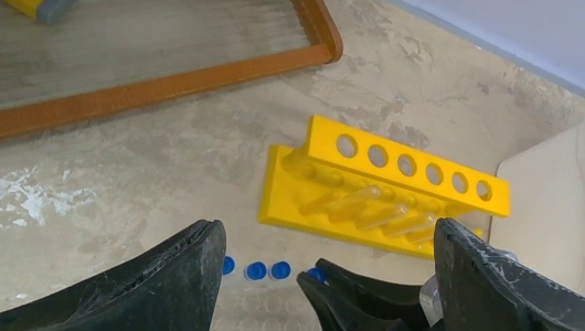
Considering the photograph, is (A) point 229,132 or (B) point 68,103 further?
(A) point 229,132

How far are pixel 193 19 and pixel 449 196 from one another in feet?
1.003

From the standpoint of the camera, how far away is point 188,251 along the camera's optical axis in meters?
0.117

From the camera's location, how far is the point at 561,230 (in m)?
0.454

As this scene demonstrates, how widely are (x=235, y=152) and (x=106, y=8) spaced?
0.575ft

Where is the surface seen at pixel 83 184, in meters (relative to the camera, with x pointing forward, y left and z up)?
(0.401, 0.164, -0.015)

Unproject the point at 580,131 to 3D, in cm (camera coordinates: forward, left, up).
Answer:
(48.6, -31.6, 3.7)

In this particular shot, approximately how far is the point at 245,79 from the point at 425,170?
0.630 ft

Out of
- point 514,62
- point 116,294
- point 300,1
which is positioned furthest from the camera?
point 514,62

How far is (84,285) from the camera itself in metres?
0.096

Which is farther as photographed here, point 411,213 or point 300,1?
point 300,1

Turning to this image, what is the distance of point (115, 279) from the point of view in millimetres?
98

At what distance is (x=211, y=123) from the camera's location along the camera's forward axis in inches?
18.16

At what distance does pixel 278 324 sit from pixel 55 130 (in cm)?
24.7

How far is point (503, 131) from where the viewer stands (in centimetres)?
63.6

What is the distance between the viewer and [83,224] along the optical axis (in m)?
0.393

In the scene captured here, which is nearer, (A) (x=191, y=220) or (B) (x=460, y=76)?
(A) (x=191, y=220)

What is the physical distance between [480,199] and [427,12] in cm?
31.3

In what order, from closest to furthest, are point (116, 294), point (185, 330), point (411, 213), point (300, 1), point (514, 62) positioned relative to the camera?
point (116, 294), point (185, 330), point (411, 213), point (300, 1), point (514, 62)

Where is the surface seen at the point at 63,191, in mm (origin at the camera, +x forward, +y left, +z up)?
(394, 176, -20)

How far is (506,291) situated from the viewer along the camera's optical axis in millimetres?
84

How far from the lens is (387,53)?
1.928ft

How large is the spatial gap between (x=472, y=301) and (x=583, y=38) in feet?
2.395
